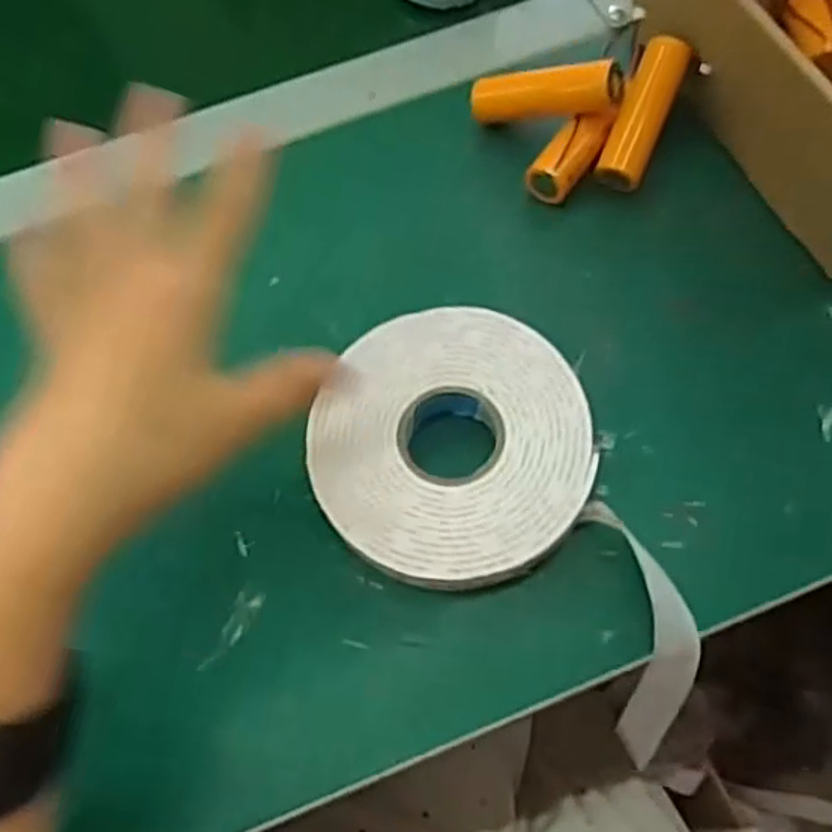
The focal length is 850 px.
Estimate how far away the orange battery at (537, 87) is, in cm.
40.4
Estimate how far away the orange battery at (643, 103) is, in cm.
40.8
